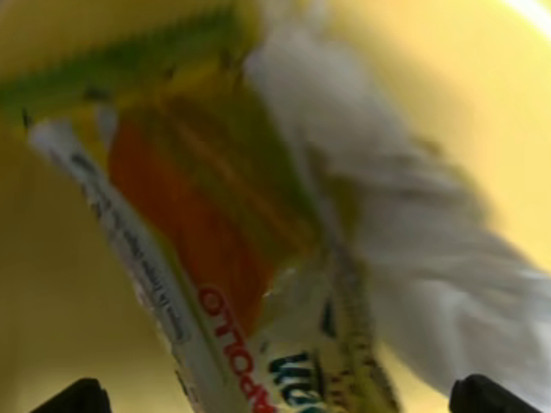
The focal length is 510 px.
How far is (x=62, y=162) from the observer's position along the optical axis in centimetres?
9.9

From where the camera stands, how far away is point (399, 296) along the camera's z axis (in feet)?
0.346

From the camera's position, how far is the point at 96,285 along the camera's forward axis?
0.115 m

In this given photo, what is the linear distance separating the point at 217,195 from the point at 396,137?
39mm

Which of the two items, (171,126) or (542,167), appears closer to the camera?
(171,126)

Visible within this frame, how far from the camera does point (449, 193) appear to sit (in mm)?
104

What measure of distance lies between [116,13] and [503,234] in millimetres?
106

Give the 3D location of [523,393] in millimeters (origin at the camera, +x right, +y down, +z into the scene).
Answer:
(49, 37, 98)

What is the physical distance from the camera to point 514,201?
133 mm

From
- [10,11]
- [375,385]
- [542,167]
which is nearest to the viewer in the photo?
[10,11]

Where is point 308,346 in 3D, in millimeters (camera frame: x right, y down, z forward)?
(7, 31, 111)

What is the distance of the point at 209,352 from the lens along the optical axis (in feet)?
0.341

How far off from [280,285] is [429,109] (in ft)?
0.196

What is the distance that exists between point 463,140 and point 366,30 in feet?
0.122

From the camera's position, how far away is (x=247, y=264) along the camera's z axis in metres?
0.108

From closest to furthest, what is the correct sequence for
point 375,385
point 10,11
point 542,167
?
point 10,11, point 375,385, point 542,167

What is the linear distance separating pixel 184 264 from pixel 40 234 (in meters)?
0.035

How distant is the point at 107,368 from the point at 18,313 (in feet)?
0.075

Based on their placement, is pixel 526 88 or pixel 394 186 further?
pixel 526 88

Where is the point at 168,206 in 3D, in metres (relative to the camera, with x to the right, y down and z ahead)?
(-0.021, 0.000, 0.103)

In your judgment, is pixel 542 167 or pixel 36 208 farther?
pixel 542 167

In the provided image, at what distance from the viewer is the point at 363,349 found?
0.368 feet

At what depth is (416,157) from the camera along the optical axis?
0.105 m
